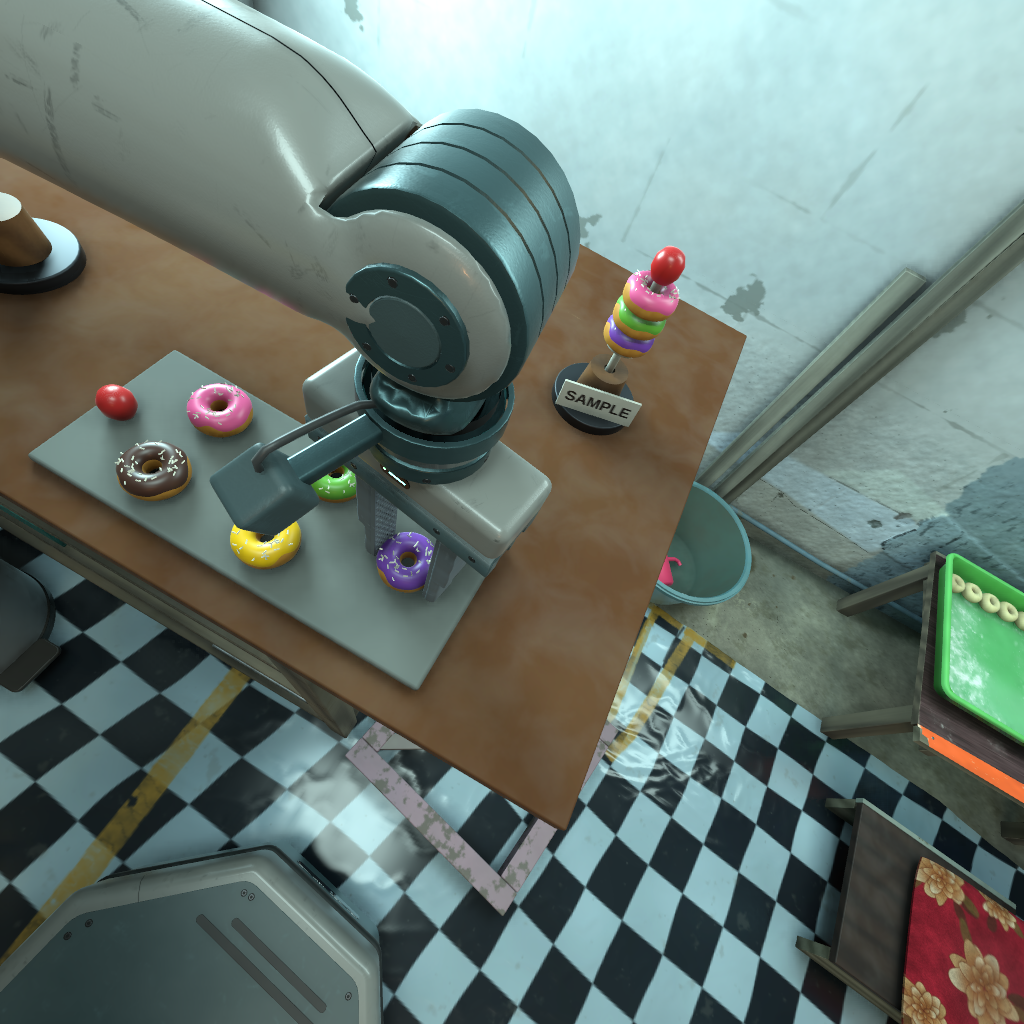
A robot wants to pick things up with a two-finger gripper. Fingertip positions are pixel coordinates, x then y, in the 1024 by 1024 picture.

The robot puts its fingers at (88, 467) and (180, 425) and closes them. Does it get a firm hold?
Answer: No

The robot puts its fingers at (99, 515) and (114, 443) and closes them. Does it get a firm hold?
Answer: No

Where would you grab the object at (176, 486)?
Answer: [[109, 499], [203, 456]]

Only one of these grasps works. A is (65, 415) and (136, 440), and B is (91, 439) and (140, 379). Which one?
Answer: B

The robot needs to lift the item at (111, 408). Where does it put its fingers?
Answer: [[88, 421], [152, 398]]

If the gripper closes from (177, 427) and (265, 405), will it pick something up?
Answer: Yes

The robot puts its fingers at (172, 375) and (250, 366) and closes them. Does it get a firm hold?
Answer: No

